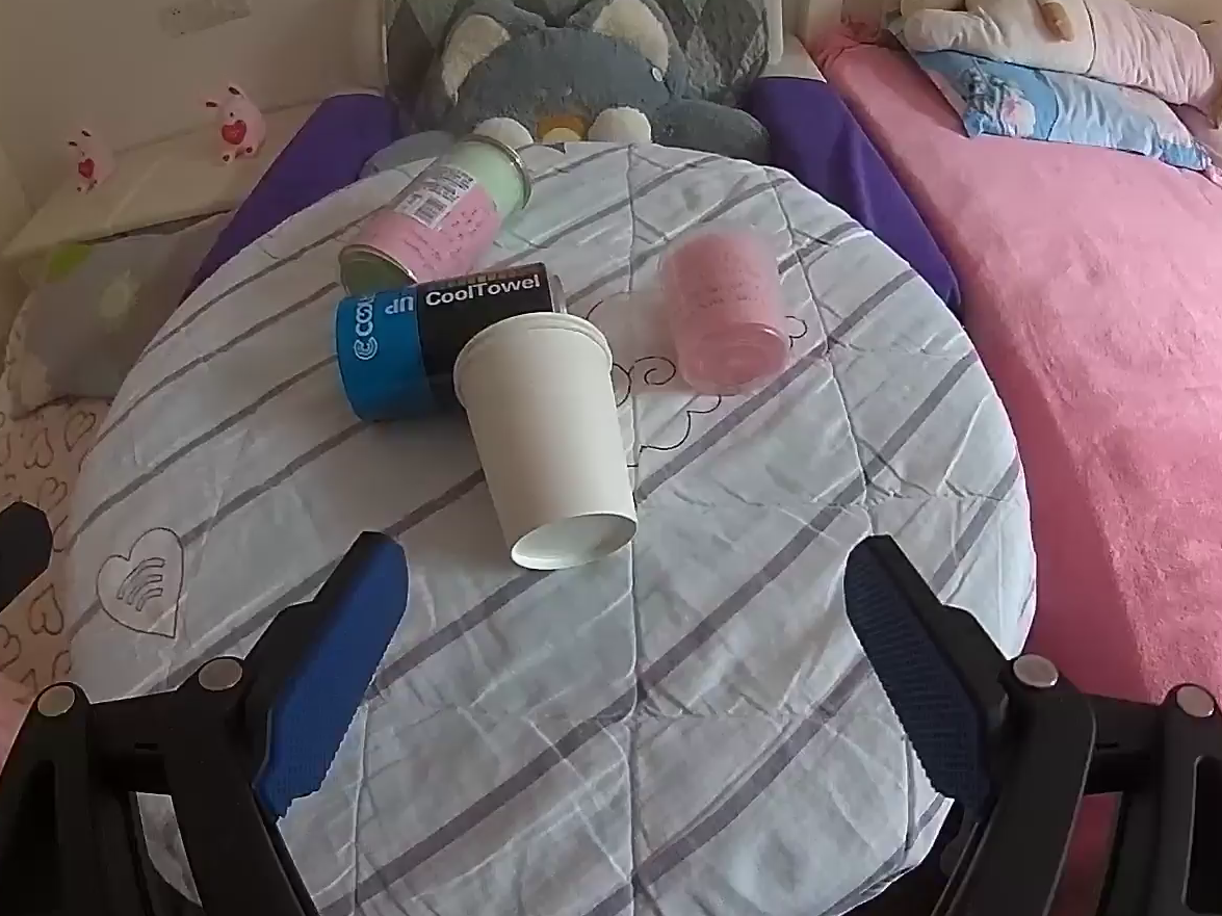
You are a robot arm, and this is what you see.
Is a leftward move in the image the correct choice for getting from the white paper cup at <533, 382> to the pink plastic cup at <724, 303>?
(A) yes
(B) no
Answer: B
Reading this image like a line of English text, which would you reach first, the pink plastic cup at <724, 303> or the white paper cup at <533, 382>?
(A) the pink plastic cup
(B) the white paper cup
Answer: B
